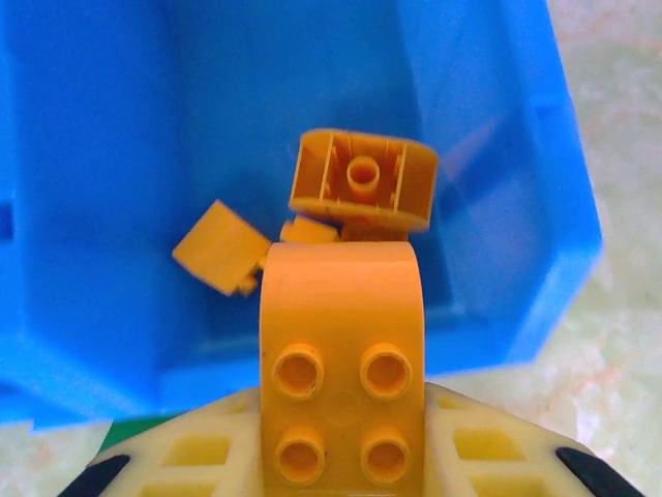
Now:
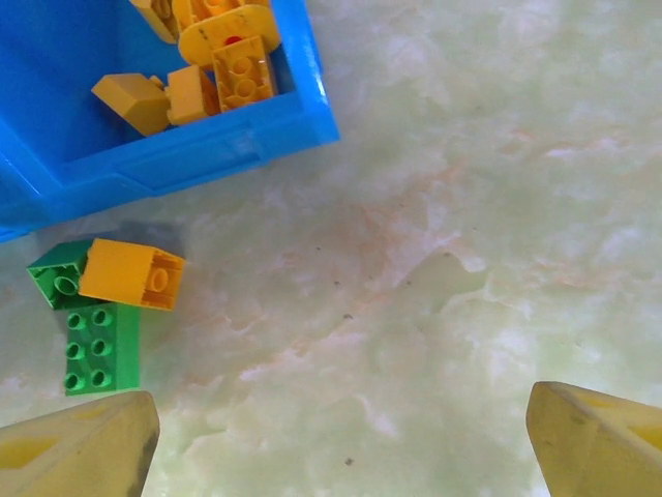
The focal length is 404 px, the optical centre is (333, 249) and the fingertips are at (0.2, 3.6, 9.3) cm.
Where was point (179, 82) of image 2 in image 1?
[300, 241]
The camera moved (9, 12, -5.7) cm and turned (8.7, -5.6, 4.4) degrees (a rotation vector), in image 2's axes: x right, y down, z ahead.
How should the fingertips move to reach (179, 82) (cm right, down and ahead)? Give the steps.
In image 1: (300, 241)
Lens distortion: small
With the camera's turn undone = (300, 241) rotated by (-8.7, 5.6, -4.4) degrees = (341, 304)
Shift in y = 304 - 82 = 222 px
Pixels from centre = 304 - 249 = 55 px
Depth = (focal length * move down - pixels from centre * move ahead) / shift = (404 * 12 - 55 * (-5.7)) / 222 = (4848 - (-313.5)) / 222 = 5161.5 / 222 = 23.2 cm
Right of the camera: about -9.0 cm
Down from the camera: about -9.7 cm
From the fingertips = (right, down, depth) - fingertips = (-9.0, -9.7, 23.2) - (0.2, 3.6, 9.3) = (-9.2, -13.3, 13.9) cm
Between the fingers? no
